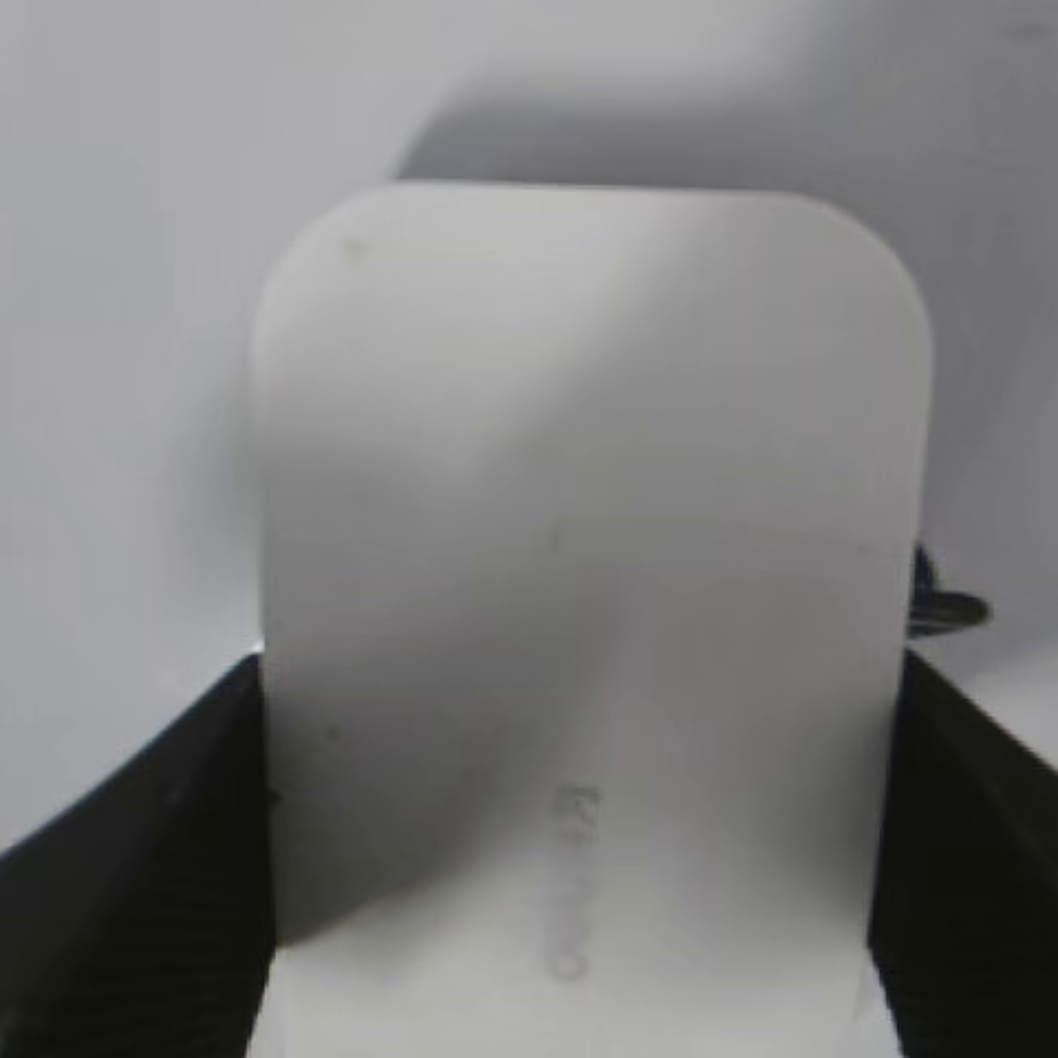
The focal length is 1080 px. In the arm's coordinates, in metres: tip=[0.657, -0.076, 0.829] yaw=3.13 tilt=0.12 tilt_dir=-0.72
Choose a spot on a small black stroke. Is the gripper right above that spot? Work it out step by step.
Small black stroke: at (944, 600)
Going straight down, the gripper lands at: (569, 715)
Gap right in the image ≈ 0.051 m
Gap up in the image ≈ -0.002 m
Image right, in the arm's axes = (cos(yaw), sin(yaw)) = (cos(3.13), sin(3.13)) = (-1.000, 0.012)
Image up, in the arm's axes = (-sin(yaw), cos(yaw)) = (-0.012, -1.000)
Move = gap right × image right + gap up × image up = 0.051 × (-1.000, 0.012) + (-0.002) × (-0.012, -1.000) = (-0.051, 0.003) m
New position = tip + move = (0.657, -0.076) + (-0.051, 0.003) = (0.606, -0.073) m
Length of the move = √((-0.051)² + 0.003²) = 0.051 m
Lined up (within 0.02 m)? 0.051 ≥ 0.02, so no
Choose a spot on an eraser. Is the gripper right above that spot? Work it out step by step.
Eraser: at (580, 552)
Going straight down, the gripper lands at: (569, 715)
Gap right in the image ≈ 0.002 m
Gap up in the image ≈ 0.028 m
Image right, in the arm's axes = (cos(yaw), sin(yaw)) = (cos(3.13), sin(3.13)) = (-1.000, 0.012)
Image up, in the arm's axes = (-sin(yaw), cos(yaw)) = (-0.012, -1.000)
Move = gap right × image right + gap up × image up = 0.002 × (-1.000, 0.012) + 0.028 × (-0.012, -1.000) = (-0.002, -0.028) m
New position = tip + move = (0.657, -0.076) + (-0.002, -0.028) = (0.655, -0.104) m
Length of the move = √((-0.002)² + (-0.028)²) = 0.028 m
Lined up (within 0.02 m)? 0.028 ≥ 0.02, so no
